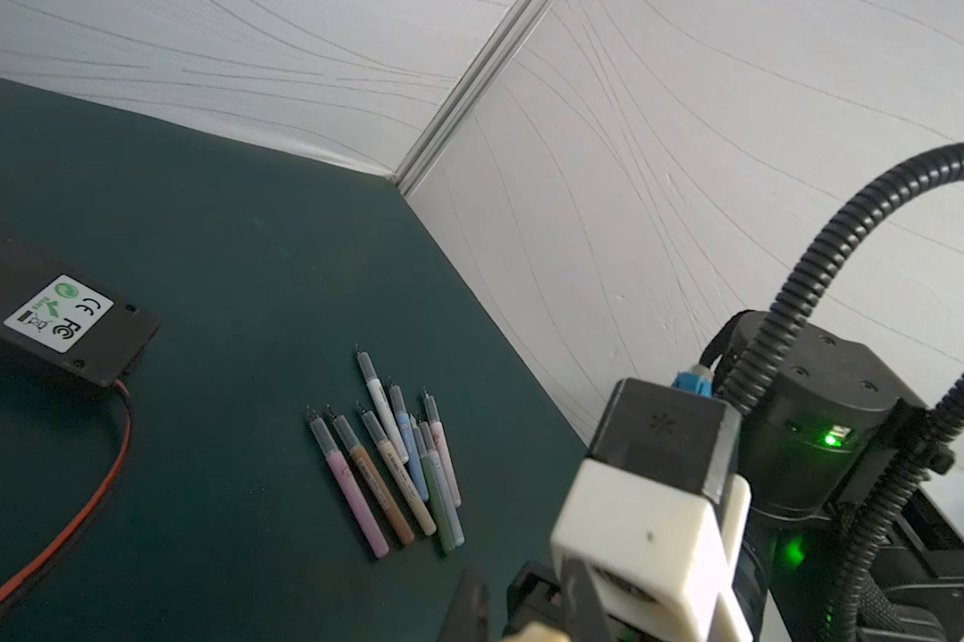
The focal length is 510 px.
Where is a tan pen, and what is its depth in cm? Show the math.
Position in the image: (338, 419)
Opposite edges: (333, 412), (410, 543)
Size in the image = sqrt((410 - 333)**2 + (543 - 412)**2) = 152 px
Real size ~ 11.6 cm
Distance from the camera = focal length * real size / size in the image = 510 * 11.6 / 152 = 38.9 cm
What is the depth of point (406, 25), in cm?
65.6
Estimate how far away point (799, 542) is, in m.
0.222
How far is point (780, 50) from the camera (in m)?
0.624
